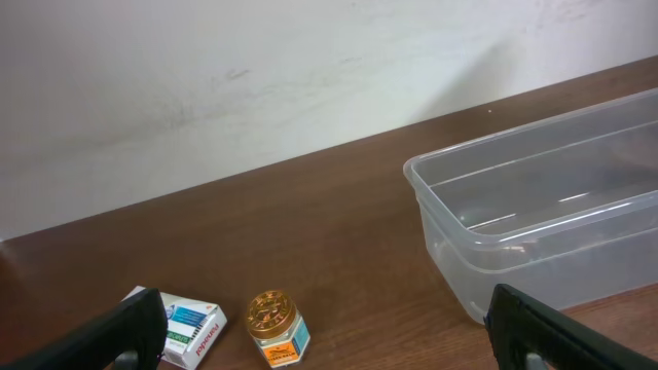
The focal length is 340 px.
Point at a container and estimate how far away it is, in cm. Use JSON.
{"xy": [538, 193], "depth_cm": 34.7}
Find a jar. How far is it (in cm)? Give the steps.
Pixel: (275, 320)
Edges: (255, 341), (300, 316)
Size in the image = √((300 − 255)² + (341 − 316)²) = 51 px
Physical size ≈ 3.8 cm
Distance = focal length × physical size ÷ size in the image = 340 × 3.8 ÷ 51 = 25.3 cm
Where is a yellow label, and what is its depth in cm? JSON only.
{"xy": [282, 354], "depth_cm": 26.2}
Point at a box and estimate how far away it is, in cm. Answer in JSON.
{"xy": [195, 317], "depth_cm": 30.2}
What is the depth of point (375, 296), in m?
0.316
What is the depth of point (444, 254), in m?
0.285
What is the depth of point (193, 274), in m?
0.405
